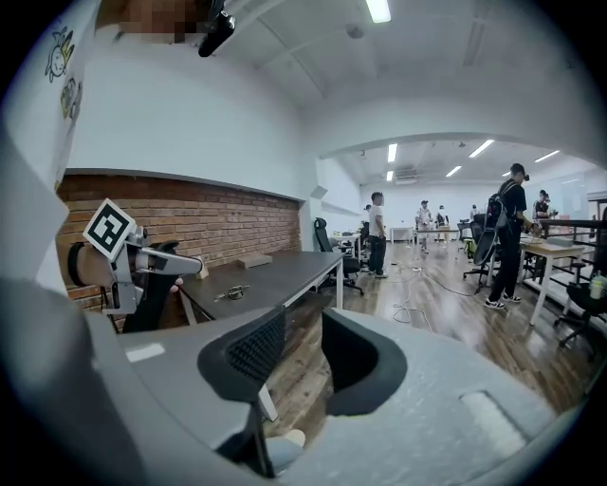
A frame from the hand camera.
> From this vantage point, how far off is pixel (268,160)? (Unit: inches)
Somewhere near 54.7 inches.
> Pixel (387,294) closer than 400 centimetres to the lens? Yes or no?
Yes.
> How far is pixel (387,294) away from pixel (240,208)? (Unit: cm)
About 208.4 centimetres, straight-line.
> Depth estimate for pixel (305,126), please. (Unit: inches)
Looks like 77.5 inches.
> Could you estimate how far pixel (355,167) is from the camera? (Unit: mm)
I'd estimate 4223 millimetres.
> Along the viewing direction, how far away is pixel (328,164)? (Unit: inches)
Its depth is about 115.6 inches.
